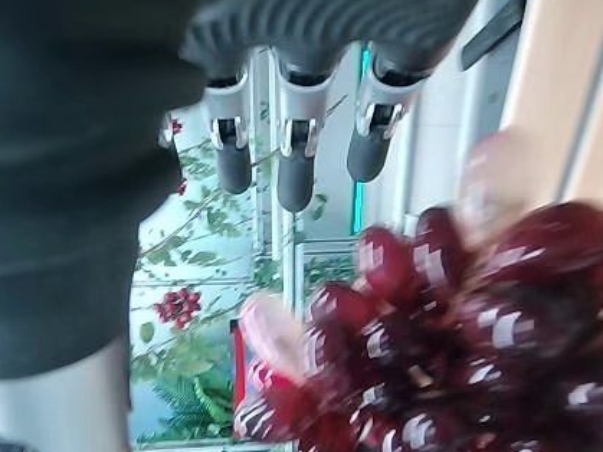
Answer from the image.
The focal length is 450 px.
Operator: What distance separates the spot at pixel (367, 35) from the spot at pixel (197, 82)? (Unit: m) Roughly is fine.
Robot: 0.04
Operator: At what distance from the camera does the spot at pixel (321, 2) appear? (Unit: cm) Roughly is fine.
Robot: 8
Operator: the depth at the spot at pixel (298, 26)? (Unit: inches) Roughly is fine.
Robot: 3
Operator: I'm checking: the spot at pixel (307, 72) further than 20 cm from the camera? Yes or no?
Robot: no
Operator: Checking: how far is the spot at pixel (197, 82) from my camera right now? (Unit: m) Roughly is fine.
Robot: 0.06
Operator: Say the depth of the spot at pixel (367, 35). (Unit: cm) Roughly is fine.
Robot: 9
